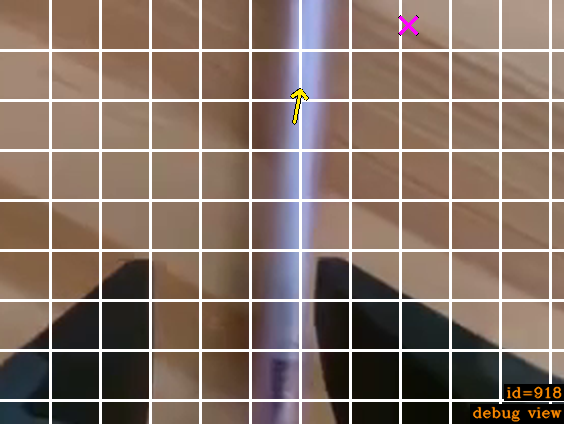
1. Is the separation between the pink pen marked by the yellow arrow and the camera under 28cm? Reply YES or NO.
YES
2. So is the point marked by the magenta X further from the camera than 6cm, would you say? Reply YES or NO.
YES
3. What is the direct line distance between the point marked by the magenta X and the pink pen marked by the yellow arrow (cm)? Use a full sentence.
A string stretched from the point marked by the magenta X to the pink pen marked by the yellow arrow would measure 2.3cm.
